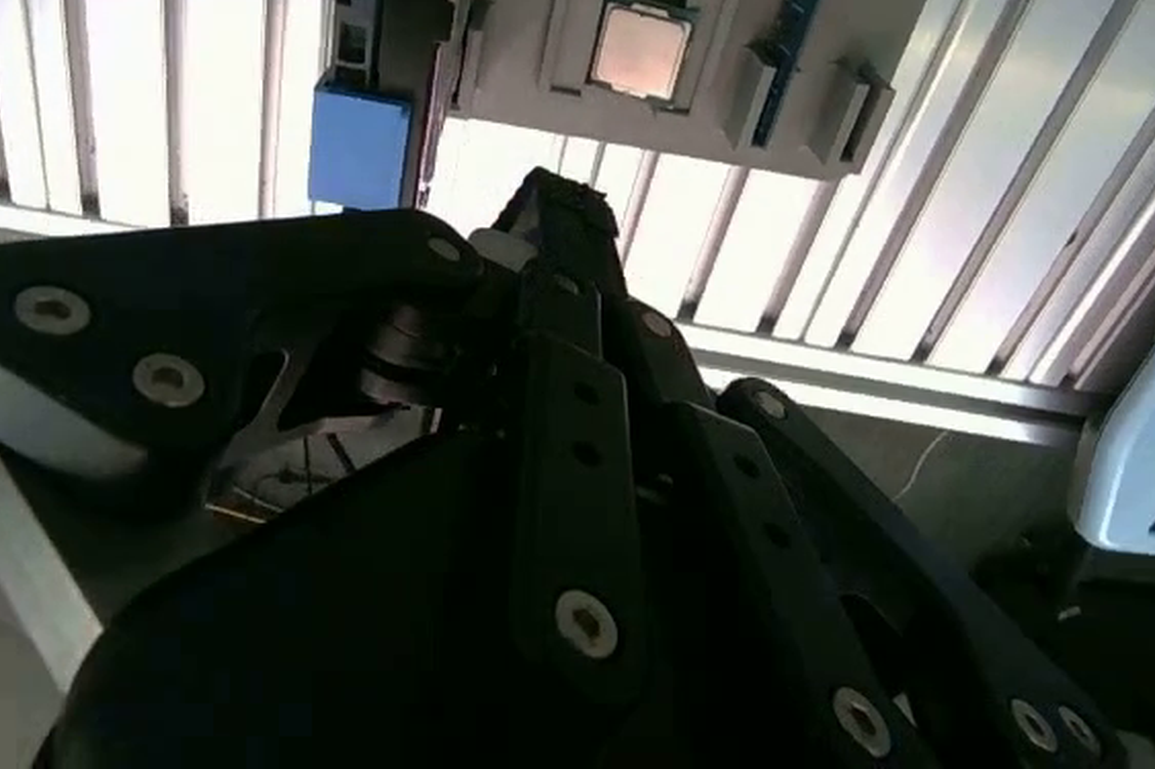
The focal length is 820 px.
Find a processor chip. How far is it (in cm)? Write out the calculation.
Pixel: (643, 39)
Endpoints: (628, 92), (651, 7)
Span in the image = √((651 - 628)² + (92 - 7)²) = 88 px
True span ≈ 3.2 cm
Distance from the camera = focal length · true span / span in the image = 820 · 3.2 / 88 = 29.8 cm
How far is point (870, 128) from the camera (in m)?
0.306
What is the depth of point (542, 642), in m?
0.061
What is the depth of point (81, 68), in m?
0.338
